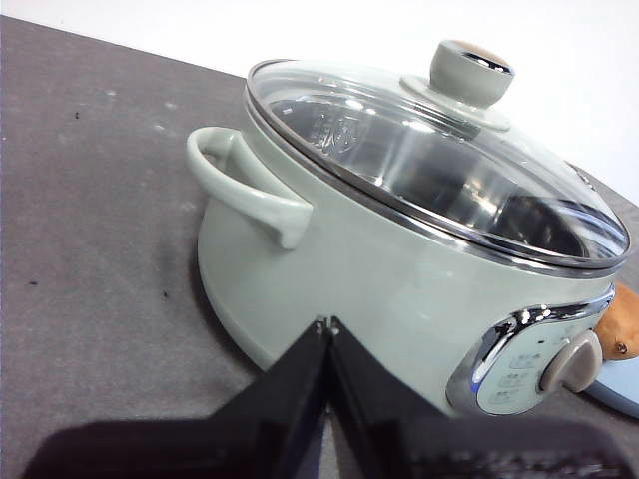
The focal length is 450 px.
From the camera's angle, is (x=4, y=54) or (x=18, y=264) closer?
(x=18, y=264)

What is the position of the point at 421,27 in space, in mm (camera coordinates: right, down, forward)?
(163, -367, 784)

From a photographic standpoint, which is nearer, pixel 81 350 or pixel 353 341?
pixel 353 341

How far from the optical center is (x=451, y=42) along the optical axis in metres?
0.26

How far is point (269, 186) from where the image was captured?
0.20 m

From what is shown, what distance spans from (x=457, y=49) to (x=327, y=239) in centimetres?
13.2

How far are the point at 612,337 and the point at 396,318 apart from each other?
0.28 metres

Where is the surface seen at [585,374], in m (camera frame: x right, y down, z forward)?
(0.138, 0.072, 0.243)

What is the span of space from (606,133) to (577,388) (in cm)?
95.1

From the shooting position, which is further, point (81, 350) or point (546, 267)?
point (81, 350)

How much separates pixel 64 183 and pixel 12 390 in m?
0.19

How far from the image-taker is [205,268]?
26.9 cm

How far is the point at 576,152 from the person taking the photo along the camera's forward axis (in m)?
1.03

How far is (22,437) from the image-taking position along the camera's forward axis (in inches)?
7.75

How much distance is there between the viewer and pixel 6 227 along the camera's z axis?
29.3 cm

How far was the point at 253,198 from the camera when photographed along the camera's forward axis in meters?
0.19

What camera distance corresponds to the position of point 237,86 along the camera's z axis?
0.69 m
